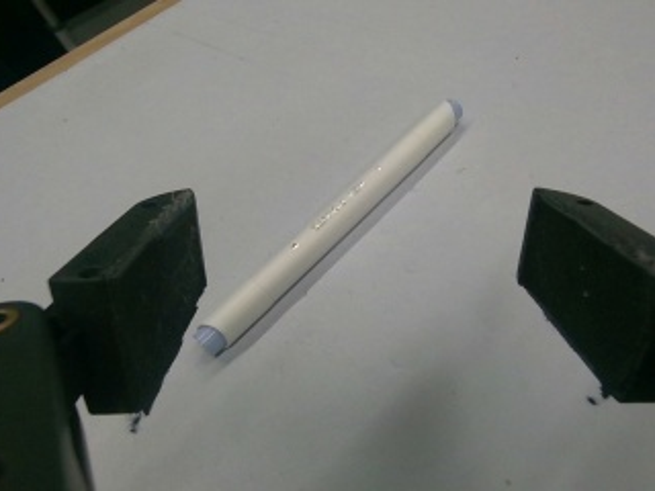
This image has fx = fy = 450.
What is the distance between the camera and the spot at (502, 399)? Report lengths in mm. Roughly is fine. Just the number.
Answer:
127
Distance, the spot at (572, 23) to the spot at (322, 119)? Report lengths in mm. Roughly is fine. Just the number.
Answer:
141
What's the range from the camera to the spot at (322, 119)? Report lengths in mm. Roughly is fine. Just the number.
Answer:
234
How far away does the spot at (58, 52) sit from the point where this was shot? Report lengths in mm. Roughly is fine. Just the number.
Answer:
1408
